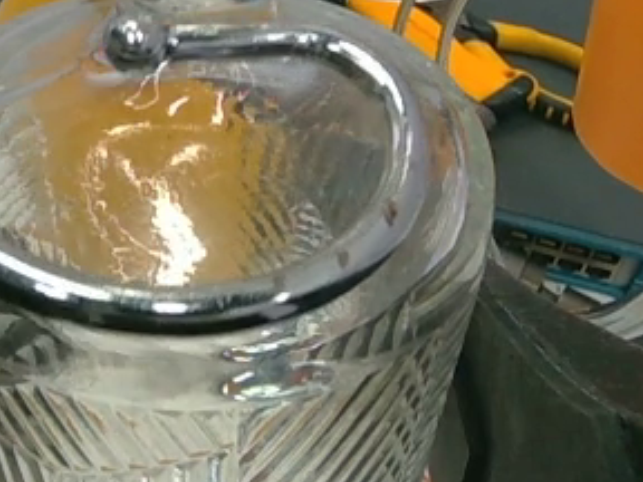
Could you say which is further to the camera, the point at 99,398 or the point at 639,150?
the point at 639,150

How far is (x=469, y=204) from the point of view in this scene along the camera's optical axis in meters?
0.091

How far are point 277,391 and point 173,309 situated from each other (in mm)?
13

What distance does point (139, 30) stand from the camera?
0.082m

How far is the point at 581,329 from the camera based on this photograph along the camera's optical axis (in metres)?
0.103

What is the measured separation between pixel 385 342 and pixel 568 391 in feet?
0.059

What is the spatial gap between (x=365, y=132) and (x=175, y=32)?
0.068 ft

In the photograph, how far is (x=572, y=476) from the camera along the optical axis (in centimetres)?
8.5

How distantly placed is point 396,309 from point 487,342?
0.031m

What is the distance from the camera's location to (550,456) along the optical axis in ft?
0.300

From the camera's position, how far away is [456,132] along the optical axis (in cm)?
9.3

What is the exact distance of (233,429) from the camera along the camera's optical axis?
81 mm

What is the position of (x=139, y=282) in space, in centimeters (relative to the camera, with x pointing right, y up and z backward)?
(-1.6, -0.3, -7.5)

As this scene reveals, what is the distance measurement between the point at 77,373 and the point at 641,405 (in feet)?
0.162

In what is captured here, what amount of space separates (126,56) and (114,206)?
0.016 metres

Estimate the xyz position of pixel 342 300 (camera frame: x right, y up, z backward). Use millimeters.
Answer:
(2, -5, -79)

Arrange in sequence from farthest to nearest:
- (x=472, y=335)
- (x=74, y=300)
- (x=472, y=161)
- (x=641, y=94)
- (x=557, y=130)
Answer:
(x=557, y=130) > (x=641, y=94) > (x=472, y=335) > (x=472, y=161) > (x=74, y=300)

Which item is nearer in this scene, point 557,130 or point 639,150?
point 639,150

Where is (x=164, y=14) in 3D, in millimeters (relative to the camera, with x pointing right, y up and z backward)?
(-15, 22, -81)

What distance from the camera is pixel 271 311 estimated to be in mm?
75

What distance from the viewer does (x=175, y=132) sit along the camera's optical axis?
81 millimetres

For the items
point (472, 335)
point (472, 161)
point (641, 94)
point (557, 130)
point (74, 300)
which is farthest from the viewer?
point (557, 130)

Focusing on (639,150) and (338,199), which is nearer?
(338,199)
